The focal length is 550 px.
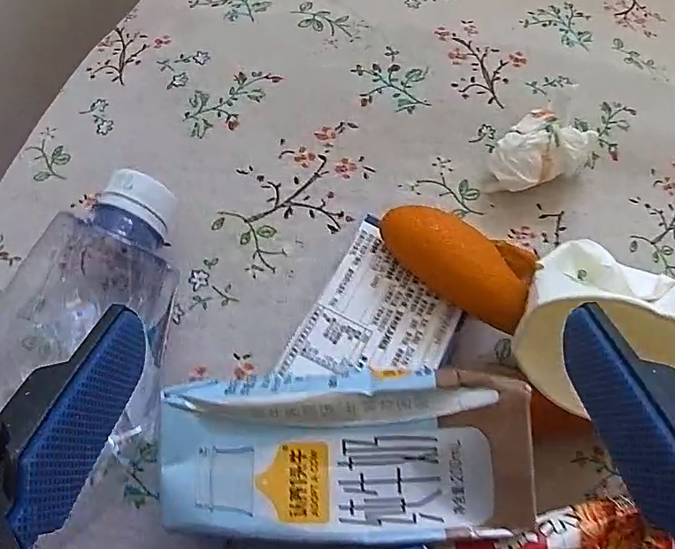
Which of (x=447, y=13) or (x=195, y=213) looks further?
(x=447, y=13)

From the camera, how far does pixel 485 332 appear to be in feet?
0.746

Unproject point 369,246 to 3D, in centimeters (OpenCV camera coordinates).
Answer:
(1.3, -1.1, 22.2)

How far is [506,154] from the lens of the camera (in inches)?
9.43

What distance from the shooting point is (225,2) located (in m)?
0.294

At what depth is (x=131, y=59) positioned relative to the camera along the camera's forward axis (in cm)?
27.2

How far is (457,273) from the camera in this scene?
0.202 meters

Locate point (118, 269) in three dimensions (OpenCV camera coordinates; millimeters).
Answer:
(-81, 1, 193)

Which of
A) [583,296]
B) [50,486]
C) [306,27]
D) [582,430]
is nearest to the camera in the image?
[50,486]

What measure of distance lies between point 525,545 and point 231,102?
0.235 m

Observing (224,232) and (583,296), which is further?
(224,232)

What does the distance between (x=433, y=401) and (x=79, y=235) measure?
13.5cm

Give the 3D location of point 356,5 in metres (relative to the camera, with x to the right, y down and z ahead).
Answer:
(0.010, -0.155, 0.289)

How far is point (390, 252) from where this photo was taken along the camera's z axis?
0.722 feet

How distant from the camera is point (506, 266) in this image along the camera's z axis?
0.205 meters

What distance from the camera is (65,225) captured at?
0.606 ft

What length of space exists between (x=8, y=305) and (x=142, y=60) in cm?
15.9

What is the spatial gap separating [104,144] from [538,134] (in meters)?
0.211

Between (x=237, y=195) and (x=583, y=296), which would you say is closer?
(x=583, y=296)

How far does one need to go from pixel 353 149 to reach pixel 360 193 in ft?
0.079

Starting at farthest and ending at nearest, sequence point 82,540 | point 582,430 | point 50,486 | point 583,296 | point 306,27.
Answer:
point 306,27 → point 582,430 → point 82,540 → point 583,296 → point 50,486

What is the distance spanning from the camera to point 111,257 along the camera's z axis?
19.1cm

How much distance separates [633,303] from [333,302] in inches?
4.35
